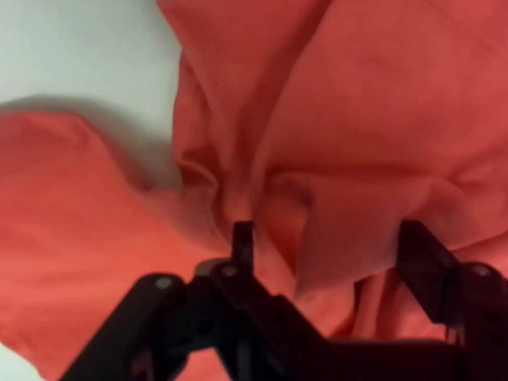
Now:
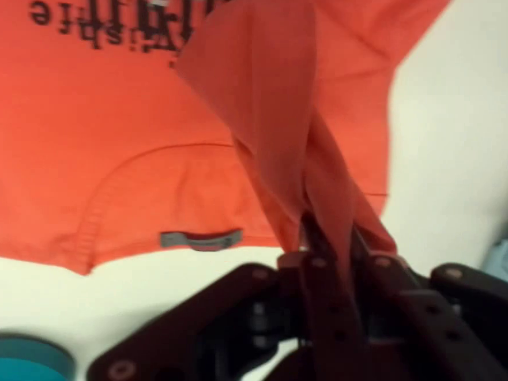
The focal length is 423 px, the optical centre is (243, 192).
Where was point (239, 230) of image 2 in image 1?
out of view
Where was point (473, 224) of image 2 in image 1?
out of view
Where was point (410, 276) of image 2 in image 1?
on the gripper
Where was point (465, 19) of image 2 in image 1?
out of view
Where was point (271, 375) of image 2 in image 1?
on the gripper
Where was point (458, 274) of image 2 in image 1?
on the gripper
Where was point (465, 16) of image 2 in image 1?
out of view
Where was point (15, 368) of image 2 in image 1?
out of view
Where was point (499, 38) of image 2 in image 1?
out of view
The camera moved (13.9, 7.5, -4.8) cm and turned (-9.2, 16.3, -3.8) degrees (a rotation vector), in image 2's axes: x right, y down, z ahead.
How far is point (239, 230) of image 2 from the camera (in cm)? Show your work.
Match in image 1: out of view, so can't triangulate
Depth by eye ≈ 34.5 cm
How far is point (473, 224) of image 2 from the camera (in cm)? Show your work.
Match in image 1: out of view, so can't triangulate
Depth by eye ≈ 38.7 cm
